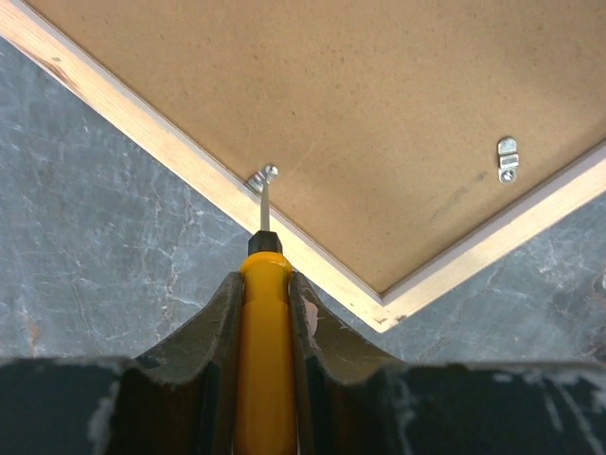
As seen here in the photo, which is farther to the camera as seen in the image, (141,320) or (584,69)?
(141,320)

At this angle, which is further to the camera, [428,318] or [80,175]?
[428,318]

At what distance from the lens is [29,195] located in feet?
0.74

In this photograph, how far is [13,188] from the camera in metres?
0.22

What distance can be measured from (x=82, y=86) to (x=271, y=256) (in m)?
0.12

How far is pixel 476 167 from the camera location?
19.6cm

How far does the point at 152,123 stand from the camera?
181mm

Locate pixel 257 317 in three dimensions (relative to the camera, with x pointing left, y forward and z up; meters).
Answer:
(0.013, 0.117, -0.026)

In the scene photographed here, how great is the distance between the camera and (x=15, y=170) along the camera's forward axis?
0.708 feet

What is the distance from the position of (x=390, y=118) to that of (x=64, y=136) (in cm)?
16.5

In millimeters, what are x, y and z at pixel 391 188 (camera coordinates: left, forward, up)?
(-43, 203, 19)

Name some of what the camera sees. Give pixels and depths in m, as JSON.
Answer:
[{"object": "clip", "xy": [263, 176], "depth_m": 0.200}, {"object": "yellow screwdriver", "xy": [265, 351], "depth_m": 0.107}]

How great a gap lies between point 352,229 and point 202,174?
0.269 feet

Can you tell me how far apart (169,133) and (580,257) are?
226 mm

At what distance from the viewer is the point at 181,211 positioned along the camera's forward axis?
0.23 metres

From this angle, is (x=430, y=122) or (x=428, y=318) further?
(x=428, y=318)

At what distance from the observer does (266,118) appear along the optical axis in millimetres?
186

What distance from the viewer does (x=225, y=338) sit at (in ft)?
0.28
